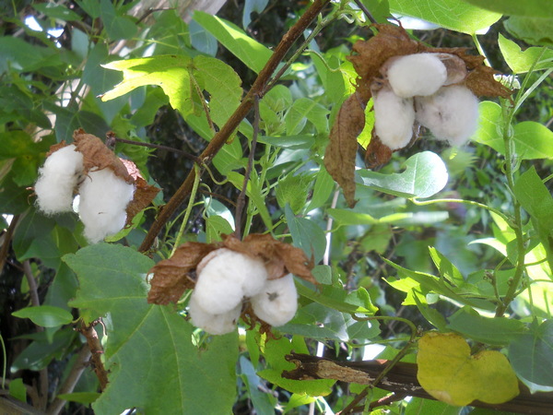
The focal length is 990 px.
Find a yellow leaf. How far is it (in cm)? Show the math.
Position in the image: (463, 372)
Endpoints: (417, 355), (518, 391)
Size in pixels = √((518 − 417)² + (391 − 355)²) = 107 px
Physical size ≈ 4.8 cm
Depth = focal length × physical size ÷ size in pixels = 990 × 4.8 ÷ 107 = 44.4 cm
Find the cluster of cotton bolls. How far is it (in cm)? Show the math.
Position in the image: (236, 288)
Endpoints: (194, 290), (297, 295)
Size in pixels = √((297 − 194)² + (295 − 290)²) = 103 px
Physical size ≈ 4.1 cm
Depth = focal length × physical size ÷ size in pixels = 990 × 4.1 ÷ 103 = 39.4 cm
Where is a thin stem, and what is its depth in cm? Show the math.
Position in the image: (249, 171)
Endpoints: (236, 237), (258, 97)
Size in pixels = √((258 − 236)² + (237 − 97)²) = 142 px
Physical size ≈ 5.8 cm
Depth = focal length × physical size ÷ size in pixels = 990 × 5.8 ÷ 142 = 40.4 cm
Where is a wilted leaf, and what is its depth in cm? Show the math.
Position in the image: (345, 146)
Endpoints: (347, 204), (350, 96)
Size in pixels = √((350 − 347)² + (204 − 96)²) = 108 px
Physical size ≈ 4.7 cm
Depth = focal length × physical size ÷ size in pixels = 990 × 4.7 ÷ 108 = 43.1 cm
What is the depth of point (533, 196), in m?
0.44
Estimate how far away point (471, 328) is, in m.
0.43
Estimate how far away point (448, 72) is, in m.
0.43
